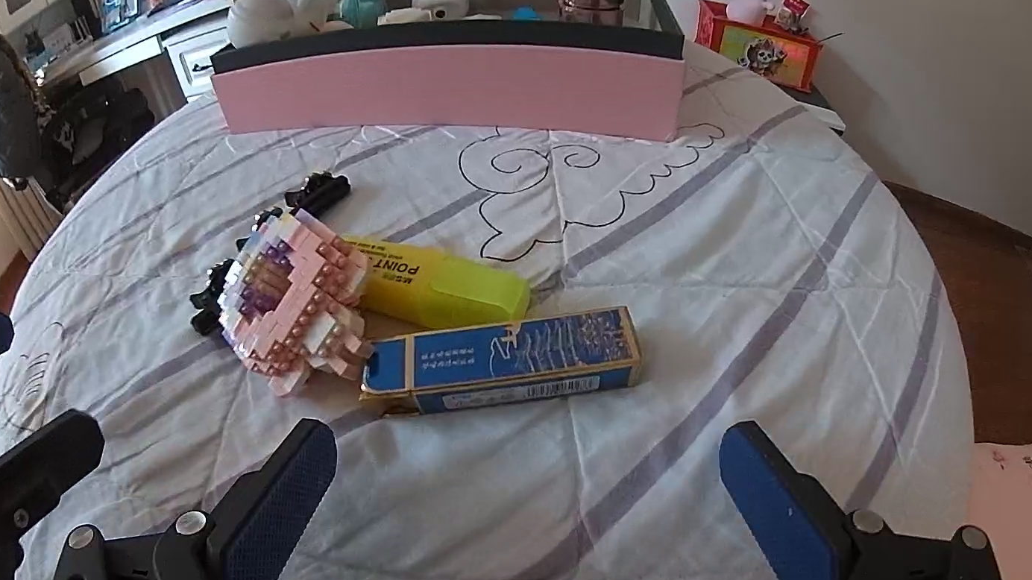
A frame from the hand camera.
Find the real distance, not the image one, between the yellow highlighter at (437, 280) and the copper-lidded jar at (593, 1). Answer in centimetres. 22.8
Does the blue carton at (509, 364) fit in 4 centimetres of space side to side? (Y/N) Y
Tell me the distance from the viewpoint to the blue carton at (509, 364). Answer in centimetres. 12.5
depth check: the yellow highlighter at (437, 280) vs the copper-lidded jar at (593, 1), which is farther copper-lidded jar
